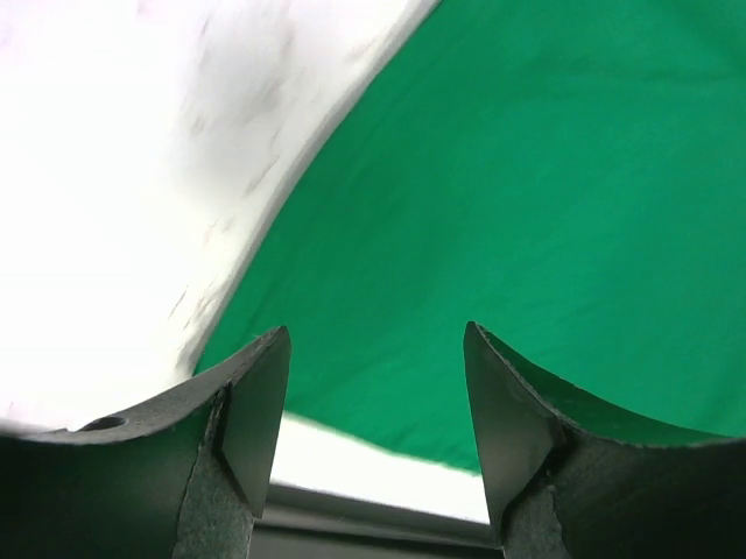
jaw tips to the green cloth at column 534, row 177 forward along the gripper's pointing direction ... 12.1 centimetres.
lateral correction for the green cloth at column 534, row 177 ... Right.
